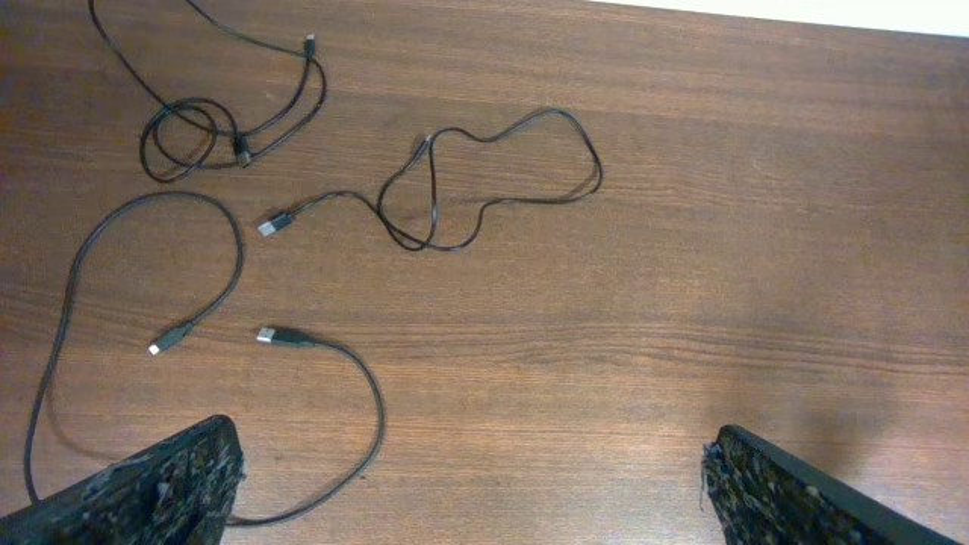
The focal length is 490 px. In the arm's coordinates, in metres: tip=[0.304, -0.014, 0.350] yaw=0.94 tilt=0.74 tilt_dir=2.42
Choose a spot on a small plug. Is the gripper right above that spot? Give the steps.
Small plug: at (173, 335)
Where the gripper would land: (448, 421)
Error right in the picture ≈ -0.247 m
Error up in the picture ≈ 0.070 m
Picture right, in the arm's axes = (cos(yaw), sin(yaw)) = (cos(0.94), sin(0.94)) = (0.590, 0.808)
Picture up, in the arm's axes = (-sin(yaw), cos(yaw)) = (-0.808, 0.590)
Move = error right * picture right + error up * picture up = -0.247 * (0.590, 0.808) + 0.070 * (-0.808, 0.590) = (-0.202, -0.158) m
New position = tip + move = (0.304, -0.014) + (-0.202, -0.158) = (0.102, -0.172) m
Distance to move = sqrt((-0.202)^2 + (-0.158)^2) = 0.256 m
Lined up (within 0.02 m)? 0.256 >= 0.02, so no
